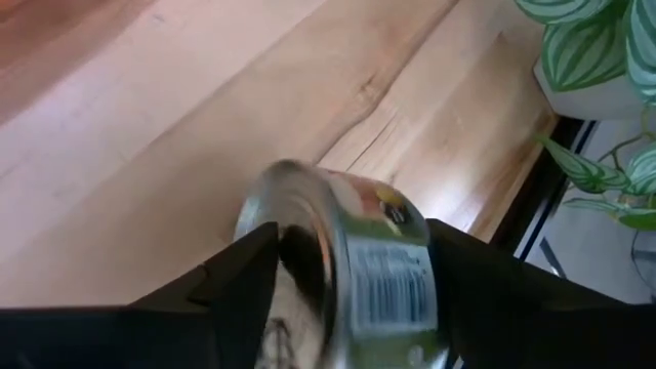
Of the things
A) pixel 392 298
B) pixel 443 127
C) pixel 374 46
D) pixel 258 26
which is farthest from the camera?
pixel 443 127

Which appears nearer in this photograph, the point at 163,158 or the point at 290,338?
the point at 290,338

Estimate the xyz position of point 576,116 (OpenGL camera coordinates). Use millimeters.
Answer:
(196, 54, -258)

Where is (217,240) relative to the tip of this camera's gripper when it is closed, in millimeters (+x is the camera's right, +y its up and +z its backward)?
(-55, -4, -28)

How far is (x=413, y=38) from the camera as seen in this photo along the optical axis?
0.636 feet

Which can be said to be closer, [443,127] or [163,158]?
[163,158]

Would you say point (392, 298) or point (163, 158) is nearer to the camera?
point (392, 298)

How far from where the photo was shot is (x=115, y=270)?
119 millimetres

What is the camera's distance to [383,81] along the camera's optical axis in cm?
18.3

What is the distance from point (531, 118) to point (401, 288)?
0.238m

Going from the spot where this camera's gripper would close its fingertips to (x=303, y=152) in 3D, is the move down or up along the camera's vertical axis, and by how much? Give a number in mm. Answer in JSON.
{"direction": "up", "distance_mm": 34}

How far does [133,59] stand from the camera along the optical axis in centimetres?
12.2

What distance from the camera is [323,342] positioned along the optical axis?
79 millimetres

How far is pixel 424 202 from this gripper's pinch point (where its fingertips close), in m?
0.101

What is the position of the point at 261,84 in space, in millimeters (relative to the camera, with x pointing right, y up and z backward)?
(-29, 44, -147)

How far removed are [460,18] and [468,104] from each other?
5.5 cm

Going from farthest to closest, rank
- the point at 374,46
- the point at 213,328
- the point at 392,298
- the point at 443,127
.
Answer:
1. the point at 443,127
2. the point at 374,46
3. the point at 392,298
4. the point at 213,328

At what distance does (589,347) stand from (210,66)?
14.3 centimetres

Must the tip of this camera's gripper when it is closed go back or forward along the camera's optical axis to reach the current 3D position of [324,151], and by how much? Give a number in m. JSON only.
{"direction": "forward", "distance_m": 0.054}

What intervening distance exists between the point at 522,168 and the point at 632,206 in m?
0.069

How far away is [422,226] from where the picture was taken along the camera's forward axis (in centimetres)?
9.4

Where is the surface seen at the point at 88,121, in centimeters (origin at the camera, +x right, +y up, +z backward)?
(-8.3, 2.2, -11.5)

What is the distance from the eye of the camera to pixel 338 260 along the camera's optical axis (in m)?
0.079

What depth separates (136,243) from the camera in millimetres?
123

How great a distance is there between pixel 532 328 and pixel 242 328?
0.186 ft

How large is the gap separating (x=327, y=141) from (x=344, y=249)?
92 millimetres

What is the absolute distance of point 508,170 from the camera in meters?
0.241
